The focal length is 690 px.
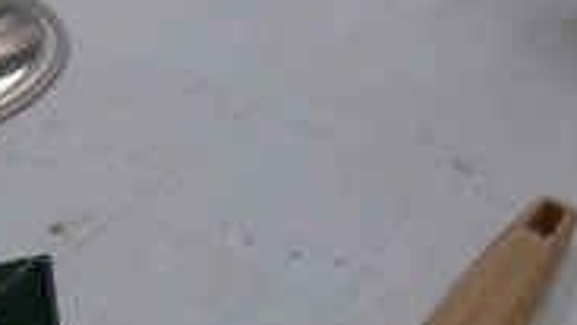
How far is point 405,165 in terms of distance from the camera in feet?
0.850

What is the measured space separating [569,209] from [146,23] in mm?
208

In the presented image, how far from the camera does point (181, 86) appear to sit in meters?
0.290

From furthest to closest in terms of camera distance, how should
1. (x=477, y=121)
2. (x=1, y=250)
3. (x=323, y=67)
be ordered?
(x=323, y=67), (x=477, y=121), (x=1, y=250)

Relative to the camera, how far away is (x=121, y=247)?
213 mm

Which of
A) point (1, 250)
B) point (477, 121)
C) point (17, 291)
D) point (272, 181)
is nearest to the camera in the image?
point (17, 291)

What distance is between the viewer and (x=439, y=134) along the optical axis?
0.278 m

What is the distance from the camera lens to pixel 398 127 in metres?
0.279

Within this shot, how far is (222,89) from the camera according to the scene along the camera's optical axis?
291mm

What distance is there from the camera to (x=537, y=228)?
0.224m

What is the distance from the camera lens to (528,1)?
0.393 metres

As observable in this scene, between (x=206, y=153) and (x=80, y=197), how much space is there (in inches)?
1.90

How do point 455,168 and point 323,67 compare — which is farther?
point 323,67

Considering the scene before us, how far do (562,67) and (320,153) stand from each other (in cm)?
14.8

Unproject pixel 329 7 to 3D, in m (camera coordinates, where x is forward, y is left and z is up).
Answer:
(0.362, -0.022, 0.078)

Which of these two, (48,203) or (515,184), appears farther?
(515,184)

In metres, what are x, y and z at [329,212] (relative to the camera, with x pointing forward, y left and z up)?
(0.233, -0.014, -0.017)

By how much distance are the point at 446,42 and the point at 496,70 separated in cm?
3.2

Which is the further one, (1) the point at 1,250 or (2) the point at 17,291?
(1) the point at 1,250

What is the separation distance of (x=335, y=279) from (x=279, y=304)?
0.021m

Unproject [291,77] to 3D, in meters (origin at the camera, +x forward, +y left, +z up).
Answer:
(0.304, -0.002, 0.036)

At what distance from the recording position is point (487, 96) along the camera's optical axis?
12.03 inches

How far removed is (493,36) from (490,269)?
0.192 meters
